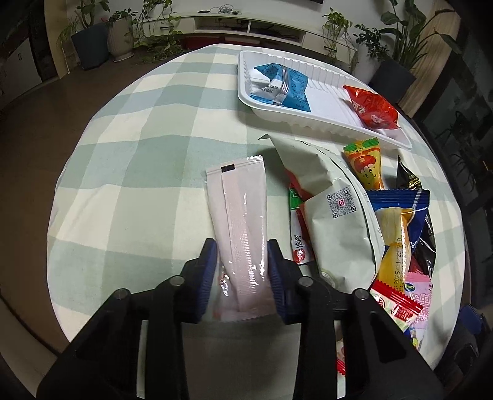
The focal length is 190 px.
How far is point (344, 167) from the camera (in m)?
0.12
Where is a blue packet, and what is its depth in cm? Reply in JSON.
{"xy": [283, 86], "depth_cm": 19.4}
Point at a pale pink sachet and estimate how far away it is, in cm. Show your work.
Location: (243, 221)
Edges: (215, 240), (267, 237)
Size in pixels = √((267 - 215)² + (240 - 237)²) = 52 px
Actual size ≈ 3.6 cm
Depth = focal length · actual size / size in pixels = 190 · 3.6 / 52 = 13.2 cm
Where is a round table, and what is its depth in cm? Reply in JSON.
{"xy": [129, 147], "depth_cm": 16.3}
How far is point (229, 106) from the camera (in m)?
0.21
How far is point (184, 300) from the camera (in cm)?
6.9
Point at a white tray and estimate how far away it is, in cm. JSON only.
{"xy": [323, 123], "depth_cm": 19.3}
